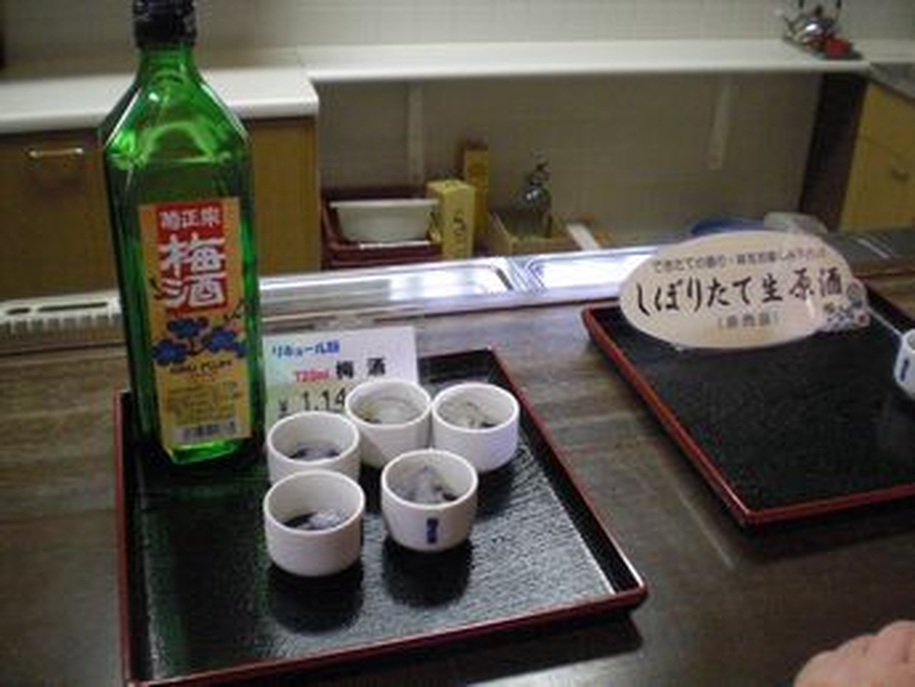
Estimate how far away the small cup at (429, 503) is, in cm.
57.9
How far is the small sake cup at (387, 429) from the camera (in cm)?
64.3
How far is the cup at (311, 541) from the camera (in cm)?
55.7
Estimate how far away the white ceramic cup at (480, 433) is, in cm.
64.5
